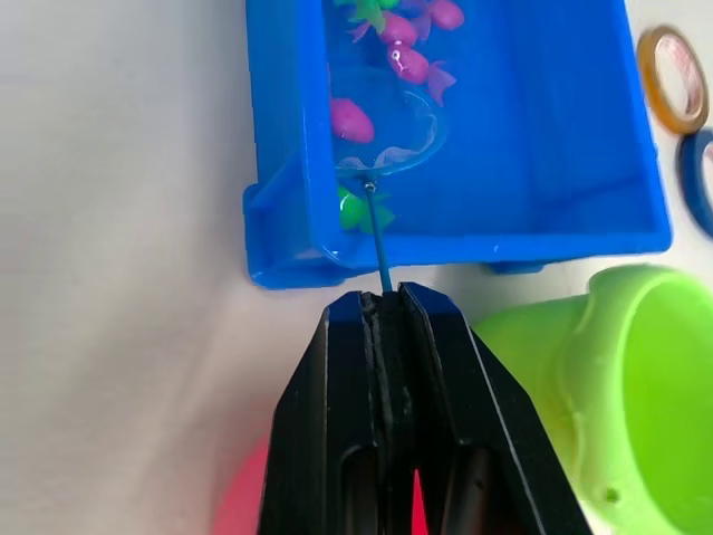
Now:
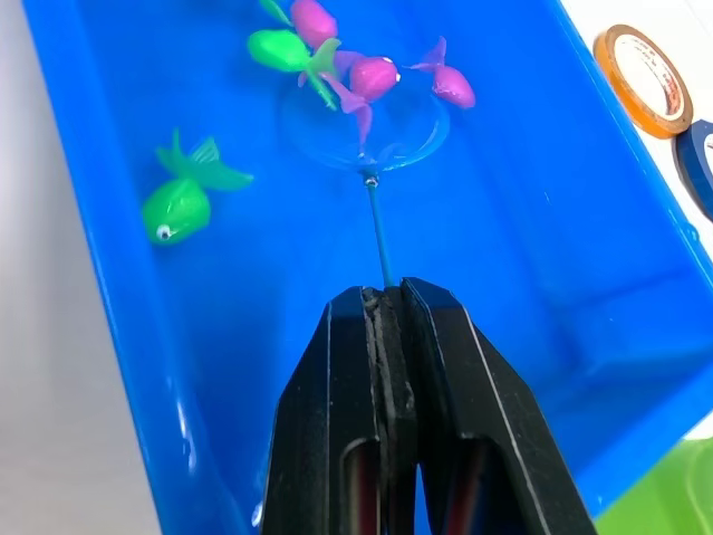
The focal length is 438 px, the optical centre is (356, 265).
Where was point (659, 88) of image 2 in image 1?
[685, 90]
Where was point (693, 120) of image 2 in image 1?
[704, 125]
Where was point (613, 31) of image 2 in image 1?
[660, 31]
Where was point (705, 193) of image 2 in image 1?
[690, 188]
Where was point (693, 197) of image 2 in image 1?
[680, 190]
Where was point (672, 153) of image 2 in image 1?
[676, 147]
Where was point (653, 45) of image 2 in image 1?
[691, 53]
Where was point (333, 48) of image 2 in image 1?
out of view
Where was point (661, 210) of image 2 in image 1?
[639, 140]
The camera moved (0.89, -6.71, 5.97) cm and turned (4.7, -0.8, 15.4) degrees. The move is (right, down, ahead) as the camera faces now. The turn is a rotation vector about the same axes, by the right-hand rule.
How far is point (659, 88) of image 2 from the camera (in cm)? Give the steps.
Same point in image 1: (685, 90)
Lens distortion: too large to triangulate
Estimated depth: about 41.8 cm
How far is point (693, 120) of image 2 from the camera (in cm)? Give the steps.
Same point in image 1: (704, 125)
Lens distortion: too large to triangulate
Estimated depth: about 42.1 cm
